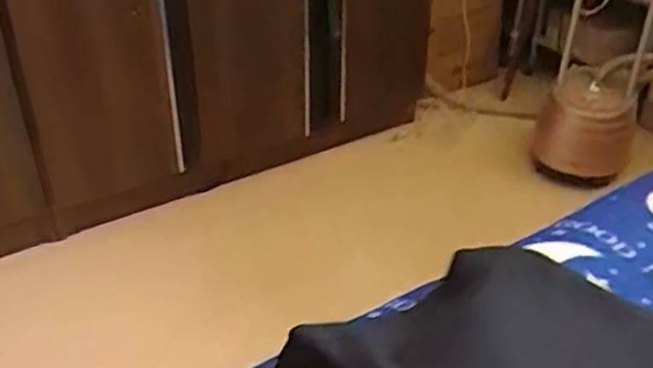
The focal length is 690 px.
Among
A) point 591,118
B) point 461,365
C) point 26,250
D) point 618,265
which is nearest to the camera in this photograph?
point 461,365

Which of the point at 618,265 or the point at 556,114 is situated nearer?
the point at 618,265

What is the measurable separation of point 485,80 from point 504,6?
0.25 m

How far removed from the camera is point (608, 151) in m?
1.76

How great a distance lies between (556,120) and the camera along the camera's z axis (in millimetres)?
1796

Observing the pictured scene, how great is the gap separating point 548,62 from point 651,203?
1630 millimetres

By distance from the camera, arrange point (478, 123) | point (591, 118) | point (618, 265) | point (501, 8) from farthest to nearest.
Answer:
1. point (501, 8)
2. point (478, 123)
3. point (591, 118)
4. point (618, 265)

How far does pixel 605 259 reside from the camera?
0.79 metres

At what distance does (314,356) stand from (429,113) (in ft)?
5.14

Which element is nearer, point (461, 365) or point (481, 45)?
point (461, 365)

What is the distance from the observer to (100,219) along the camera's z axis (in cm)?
151.0

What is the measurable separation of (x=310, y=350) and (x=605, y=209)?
1.533 ft

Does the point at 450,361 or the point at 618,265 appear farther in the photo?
the point at 618,265

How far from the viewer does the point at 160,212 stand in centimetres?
164.6

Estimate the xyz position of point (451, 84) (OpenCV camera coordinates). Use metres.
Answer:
(0.413, -0.328, 2.262)

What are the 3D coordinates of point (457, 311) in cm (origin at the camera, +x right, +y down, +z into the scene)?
(10.8, 10.4, 56.5)

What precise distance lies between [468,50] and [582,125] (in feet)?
1.97

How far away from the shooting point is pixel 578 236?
2.668 feet

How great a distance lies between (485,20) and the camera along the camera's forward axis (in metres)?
2.23

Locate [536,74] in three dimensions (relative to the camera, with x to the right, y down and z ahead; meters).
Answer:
(0.737, -0.383, 2.410)

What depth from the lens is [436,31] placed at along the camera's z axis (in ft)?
6.96

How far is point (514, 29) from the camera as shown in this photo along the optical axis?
2306 mm

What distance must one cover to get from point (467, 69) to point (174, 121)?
3.586 ft
